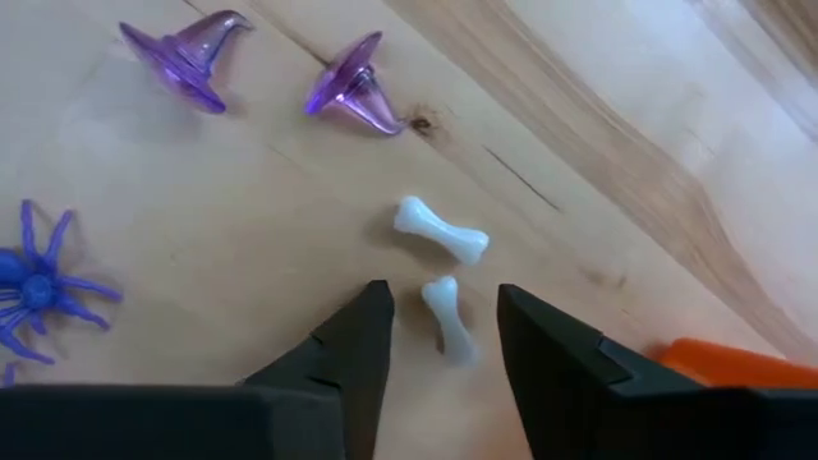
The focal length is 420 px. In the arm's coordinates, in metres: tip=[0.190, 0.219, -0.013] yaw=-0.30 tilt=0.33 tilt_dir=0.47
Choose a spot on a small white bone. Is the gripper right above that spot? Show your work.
Small white bone: pixel (444, 314)
Spot straight below the gripper: (449, 305)
Offset right in the picture ≈ -0.001 m
Offset up in the picture ≈ -0.003 m
Picture right, in the arm's axes = (cos(yaw), sin(yaw)) = (cos(-0.30), sin(-0.30)) = (0.955, -0.296)
Picture up, in the arm's axes = (-sin(yaw), cos(yaw)) = (0.296, 0.955)
Move = offset right × picture right + offset up × picture up = -0.001 × (0.955, -0.296) + (-0.003) × (0.296, 0.955) = (-0.002, -0.003) m
Target = tip + move = (0.190, 0.219) + (-0.002, -0.003) = (0.188, 0.216) m
Length of the move = √((-0.002)² + (-0.003)²) = 0.004 m
Lined up (within 0.02 m)? 0.004 < 0.02, so yes
